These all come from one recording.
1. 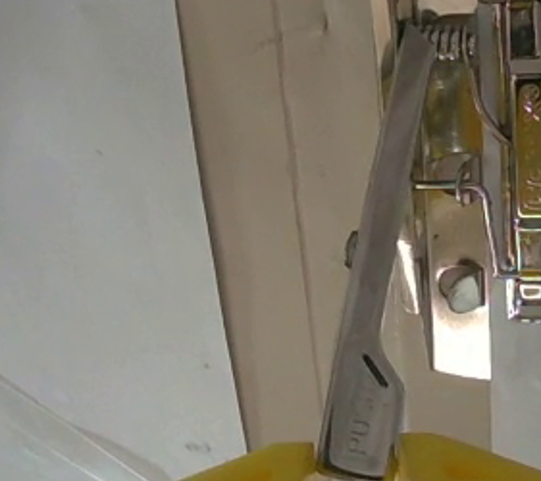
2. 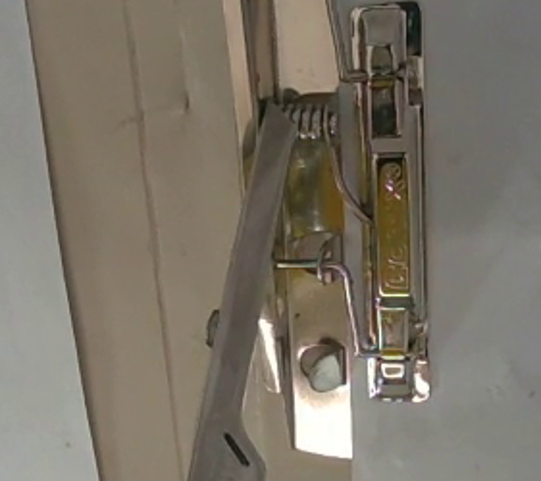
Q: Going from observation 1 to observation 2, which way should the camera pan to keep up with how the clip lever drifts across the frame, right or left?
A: Left
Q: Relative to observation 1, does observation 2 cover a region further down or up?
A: Up
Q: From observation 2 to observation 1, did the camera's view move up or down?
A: Down
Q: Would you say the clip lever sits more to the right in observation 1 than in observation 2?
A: Yes
